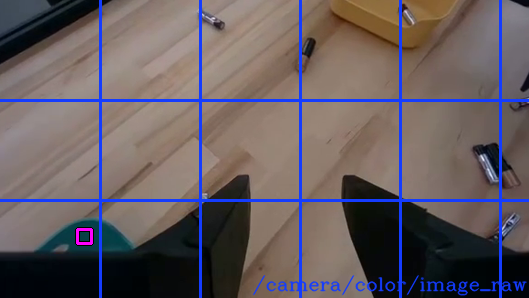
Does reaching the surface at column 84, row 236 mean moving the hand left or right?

left

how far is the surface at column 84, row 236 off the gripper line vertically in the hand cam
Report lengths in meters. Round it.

0.10 m down

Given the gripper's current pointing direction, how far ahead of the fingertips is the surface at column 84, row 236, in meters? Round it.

0.10 m

